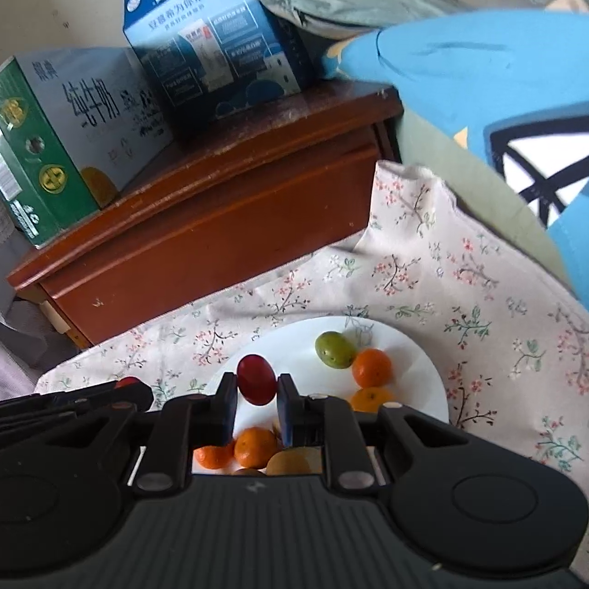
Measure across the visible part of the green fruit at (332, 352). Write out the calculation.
Actual size ≈ 2.7 cm
Opposite edges: (323, 362), (347, 338)
Size in the image = √((347 − 323)² + (362 − 338)²) = 34 px
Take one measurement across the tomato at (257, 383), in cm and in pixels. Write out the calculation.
Actual size ≈ 2.2 cm
Opposite edges: (253, 354), (260, 405)
Size in the image = √((260 − 253)² + (405 − 354)²) = 51 px
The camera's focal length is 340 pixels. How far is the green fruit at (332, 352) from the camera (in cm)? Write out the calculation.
Depth = focal length × actual size / size in the image = 340 × 2.7 / 34 = 27.0 cm
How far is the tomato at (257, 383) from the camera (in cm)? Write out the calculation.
Depth = focal length × actual size / size in the image = 340 × 2.2 / 51 = 14.7 cm
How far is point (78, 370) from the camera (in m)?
0.436
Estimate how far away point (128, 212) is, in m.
0.318
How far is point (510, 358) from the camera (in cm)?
19.9
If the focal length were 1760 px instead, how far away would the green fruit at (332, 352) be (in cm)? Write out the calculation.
Depth = focal length × actual size / size in the image = 1760 × 2.7 / 34 = 139.8 cm
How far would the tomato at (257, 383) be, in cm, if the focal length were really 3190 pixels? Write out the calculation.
Depth = focal length × actual size / size in the image = 3190 × 2.2 / 51 = 137.6 cm
